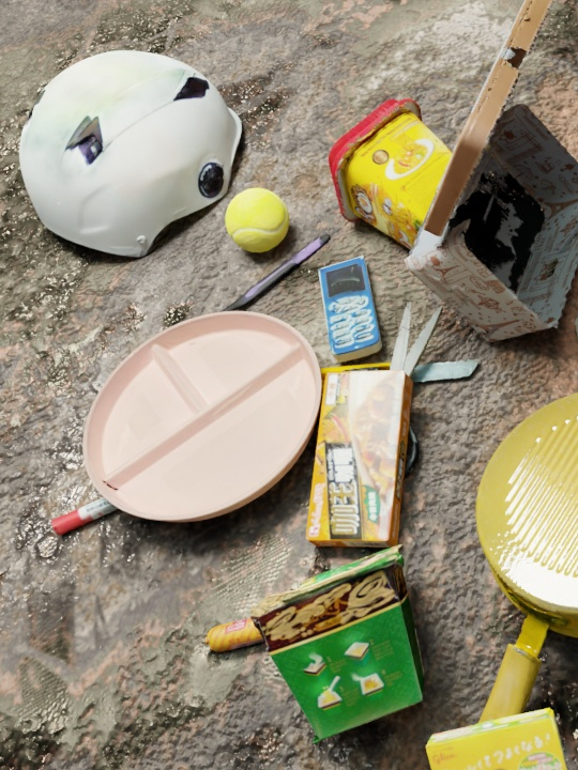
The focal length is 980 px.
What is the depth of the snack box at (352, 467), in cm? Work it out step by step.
Opposite edges: (367, 365), (349, 546)
Physical size ≈ 15.6 cm
Size in the image = sqrt((367 - 349)^2 + (546 - 365)^2) = 182 px
Depth = focal length * physical size / size in the image = 980 * 15.6 / 182 = 84.0 cm
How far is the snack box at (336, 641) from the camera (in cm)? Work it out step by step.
Opposite edges: (251, 618), (403, 559)
Physical size ≈ 11.9 cm
Size in the image = sqrt((403 - 251)^2 + (618 - 559)^2) = 163 px
Depth = focal length * physical size / size in the image = 980 * 11.9 / 163 = 71.5 cm
